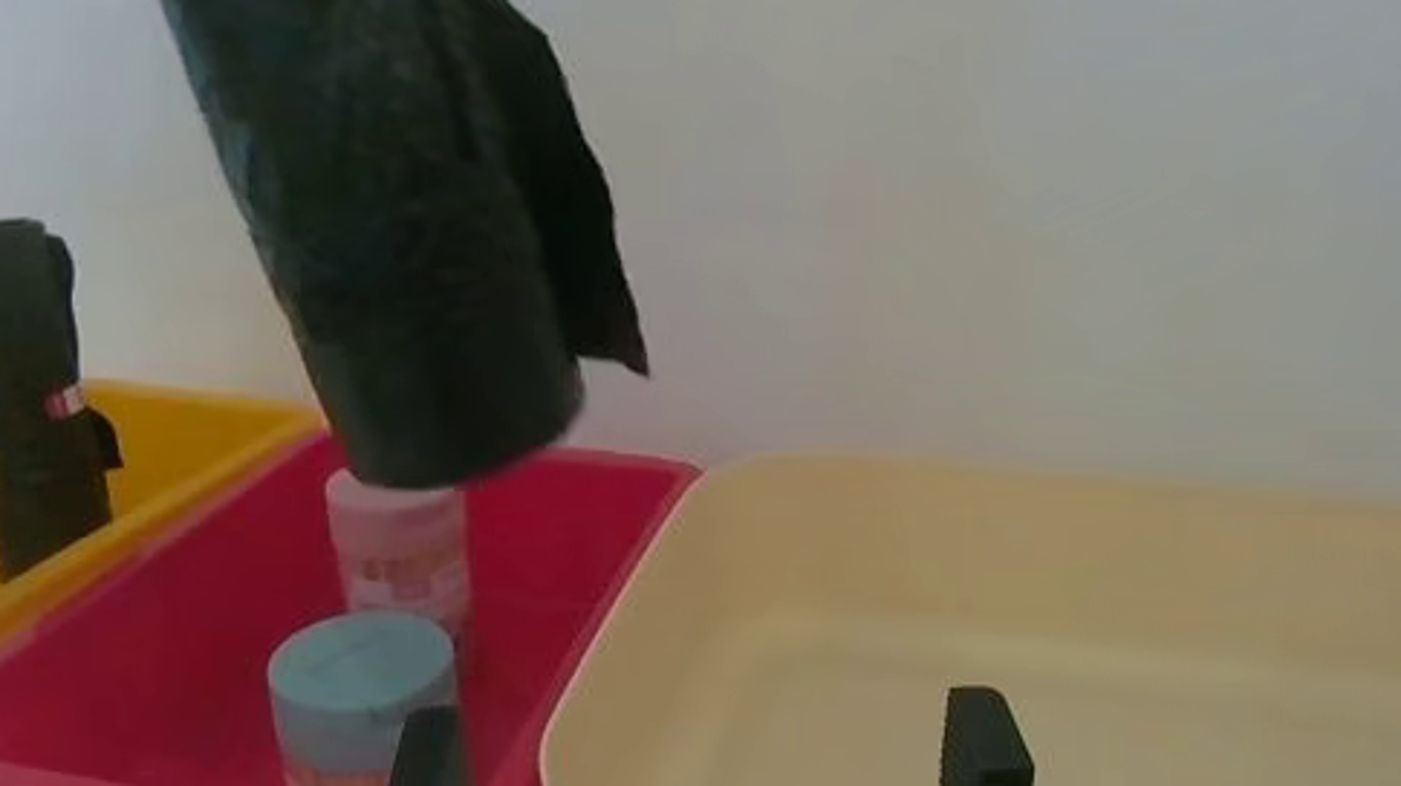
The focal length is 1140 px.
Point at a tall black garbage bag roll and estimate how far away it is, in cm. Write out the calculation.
Location: (414, 174)
Opposite edges: (222, 159), (533, 28)
Apparent size = sqrt((533 - 222)**2 + (159 - 28)**2) = 337 px
Actual size ~ 5.3 cm
Depth = focal length * actual size / apparent size = 1140 * 5.3 / 337 = 17.9 cm
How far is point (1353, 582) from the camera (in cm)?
41.4
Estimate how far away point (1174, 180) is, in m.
0.426
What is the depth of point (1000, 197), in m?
0.448
